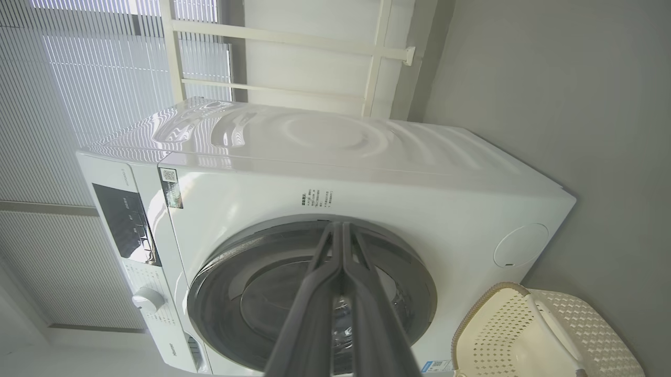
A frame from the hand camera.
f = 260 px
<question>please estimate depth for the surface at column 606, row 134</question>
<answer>41.9 cm.</answer>
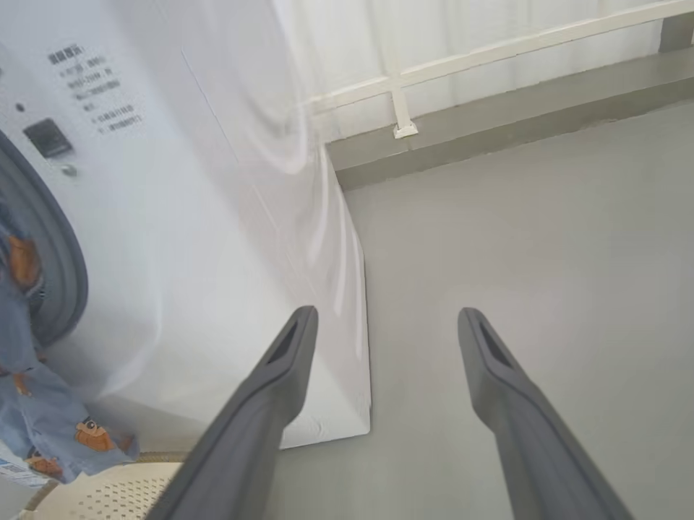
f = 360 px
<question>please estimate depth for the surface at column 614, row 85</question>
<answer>98.0 cm.</answer>
